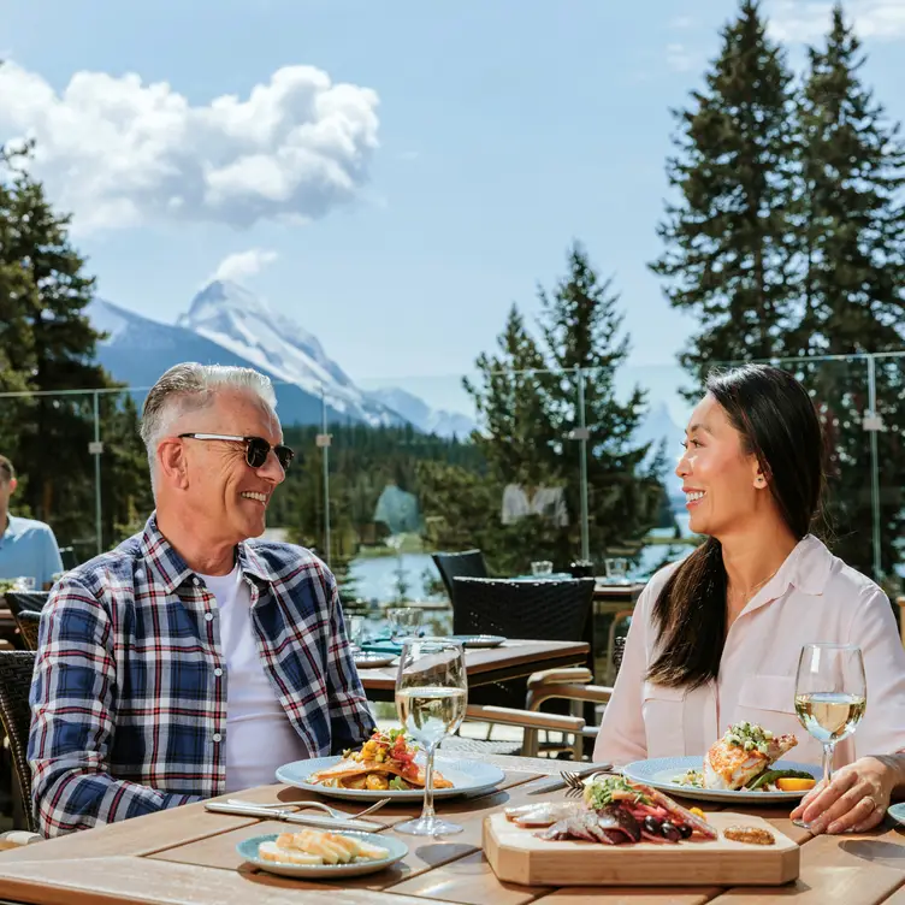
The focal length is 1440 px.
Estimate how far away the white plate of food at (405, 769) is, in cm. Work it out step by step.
Opposite edges: (276, 773), (499, 768)
Physical size across the line of sight ≈ 30.1 cm
Apparent size = sqrt((499 - 276)^2 + (773 - 768)^2) = 223 px
Depth = focal length * physical size / apparent size = 1440 * 30.1 / 223 = 194.4 cm
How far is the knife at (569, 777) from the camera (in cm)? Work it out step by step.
Opposite edges: (531, 786), (609, 771)
Physical size across the line of sight ≈ 11.2 cm
Apparent size = sqrt((609 - 531)^2 + (786 - 771)^2) = 79 px
Depth = focal length * physical size / apparent size = 1440 * 11.2 / 79 = 204.2 cm
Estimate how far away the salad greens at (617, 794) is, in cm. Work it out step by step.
Opposite edges: (582, 798), (646, 795)
Physical size across the line of sight ≈ 6.9 cm
Apparent size = sqrt((646 - 582)^2 + (798 - 795)^2) = 64 px
Depth = focal length * physical size / apparent size = 1440 * 6.9 / 64 = 155.2 cm
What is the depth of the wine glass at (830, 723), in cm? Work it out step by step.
Opposite edges: (823, 643), (823, 787)
Physical size across the line of sight ≈ 17.1 cm
Apparent size = 787 - 643 = 144 px
Depth = focal length * physical size / apparent size = 1440 * 17.1 / 144 = 171.0 cm
